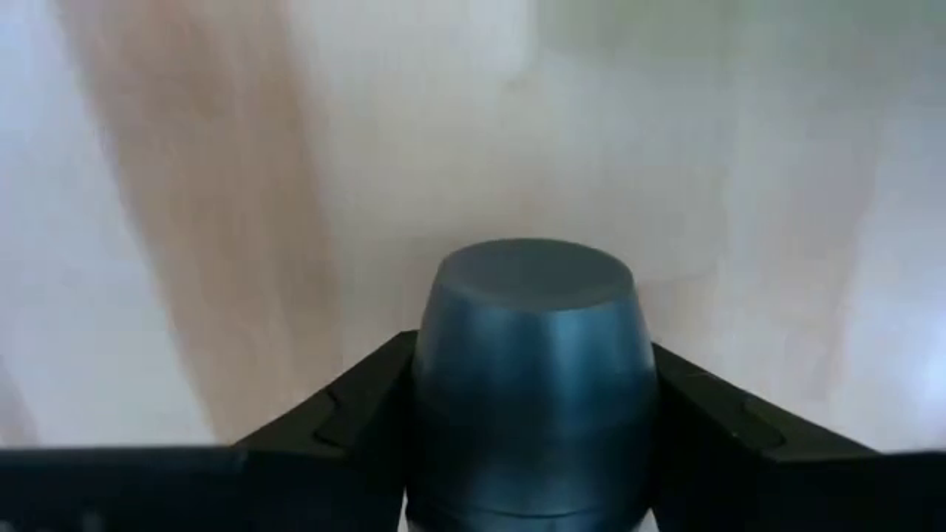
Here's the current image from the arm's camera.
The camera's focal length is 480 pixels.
How far must the fingertips go to be at the small dark grey roll-on bottle? A rough figure will do.
about 4 centimetres
